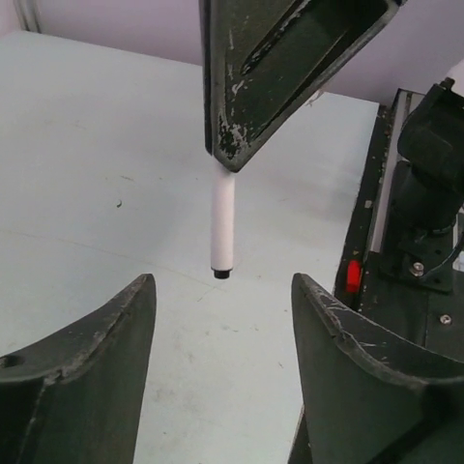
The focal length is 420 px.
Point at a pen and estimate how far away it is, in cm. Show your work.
Position in the image: (222, 218)
Edge pixels: (221, 278), (224, 168)
Span in pixels = √((224 - 221)² + (278 - 168)²) = 110 px
Actual span ≈ 4.6 cm
Distance from the camera = focal length × actual span / span in pixels = 420 × 4.6 / 110 = 17.6 cm
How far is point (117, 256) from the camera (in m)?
0.420
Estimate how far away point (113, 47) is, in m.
0.813
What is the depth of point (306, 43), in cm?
14.9
